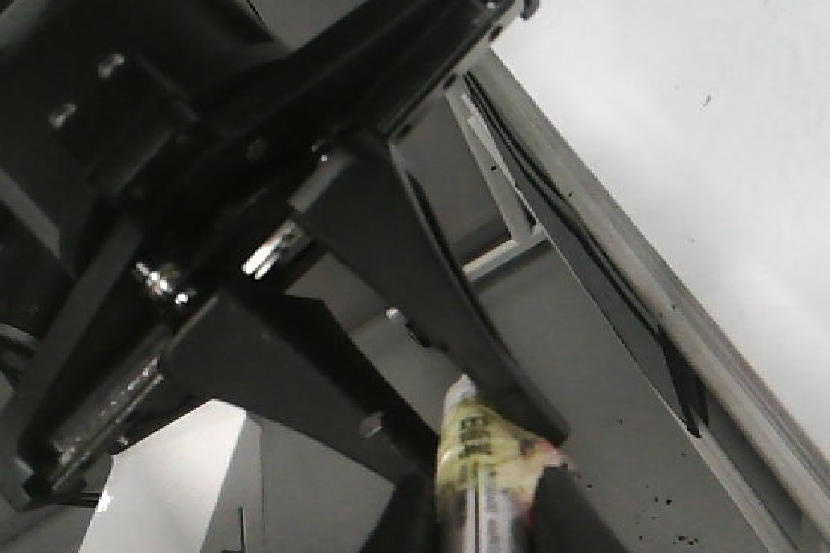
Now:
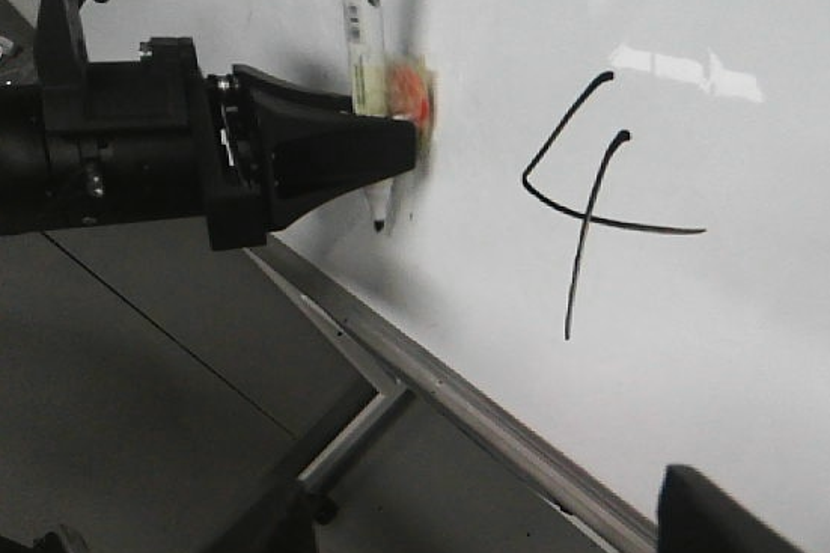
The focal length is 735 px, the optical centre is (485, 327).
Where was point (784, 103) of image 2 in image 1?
out of view
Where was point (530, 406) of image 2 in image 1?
[794, 380]
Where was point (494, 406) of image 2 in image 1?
[740, 360]
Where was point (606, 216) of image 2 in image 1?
out of view
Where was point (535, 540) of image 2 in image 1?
[626, 429]
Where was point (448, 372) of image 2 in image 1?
[688, 299]
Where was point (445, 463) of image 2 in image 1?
[558, 326]
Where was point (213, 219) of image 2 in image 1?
moved
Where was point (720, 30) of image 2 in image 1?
out of view
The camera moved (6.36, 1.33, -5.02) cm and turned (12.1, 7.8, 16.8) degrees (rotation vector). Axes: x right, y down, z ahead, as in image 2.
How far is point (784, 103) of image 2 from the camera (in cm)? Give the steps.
Same point in image 1: out of view, so can't triangulate
Depth by eye ≈ 21.3 cm
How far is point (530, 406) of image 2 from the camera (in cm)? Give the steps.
Same point in image 1: (794, 380)
Lens distortion: small
Corrected for the turn = (794, 380) rotated by (-12.1, -7.8, -16.8) degrees = (713, 455)
Parallax in x = 713 - 530 = 183 px
Pixels from centre = 713 - 485 = 228 px
Depth = (focal length · move right - pixels from centre · move ahead) / parallax = (735 · 6.36 - 228 · (-5.02)) / 183 = (4674.6 - (-1144.56)) / 183 = 5819.16 / 183 = 31.8 cm
